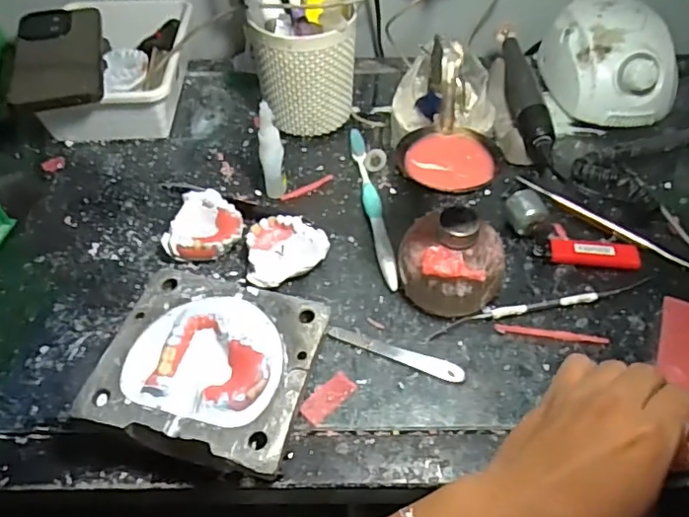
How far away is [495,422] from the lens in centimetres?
36.2

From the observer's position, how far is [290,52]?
0.473 m

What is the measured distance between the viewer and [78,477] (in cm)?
34.2

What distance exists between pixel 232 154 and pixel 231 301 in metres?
0.208

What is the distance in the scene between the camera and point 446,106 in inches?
15.31

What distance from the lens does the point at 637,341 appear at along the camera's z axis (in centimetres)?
39.7

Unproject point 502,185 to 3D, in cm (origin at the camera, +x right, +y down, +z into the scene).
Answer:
(14.5, -6.6, 50.7)

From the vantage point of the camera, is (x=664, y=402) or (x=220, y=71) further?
(x=220, y=71)

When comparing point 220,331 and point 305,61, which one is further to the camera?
point 305,61

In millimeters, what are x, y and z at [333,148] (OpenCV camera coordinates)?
(-11, -107, 538)

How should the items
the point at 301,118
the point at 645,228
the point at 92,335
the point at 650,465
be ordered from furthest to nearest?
the point at 301,118 → the point at 645,228 → the point at 92,335 → the point at 650,465

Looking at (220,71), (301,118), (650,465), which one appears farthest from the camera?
(220,71)

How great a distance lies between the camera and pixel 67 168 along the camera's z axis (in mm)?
522

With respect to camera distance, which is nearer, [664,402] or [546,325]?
[664,402]

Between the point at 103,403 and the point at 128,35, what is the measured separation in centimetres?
45.0

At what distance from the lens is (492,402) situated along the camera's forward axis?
0.370 m

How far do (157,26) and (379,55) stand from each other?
0.253m

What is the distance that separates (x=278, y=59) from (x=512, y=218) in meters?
0.241

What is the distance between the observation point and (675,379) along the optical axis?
1.225 ft

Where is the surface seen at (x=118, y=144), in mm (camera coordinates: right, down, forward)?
(-220, -111, 542)

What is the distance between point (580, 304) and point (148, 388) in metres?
0.308

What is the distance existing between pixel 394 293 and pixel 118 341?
0.198 m

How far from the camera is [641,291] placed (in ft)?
1.392
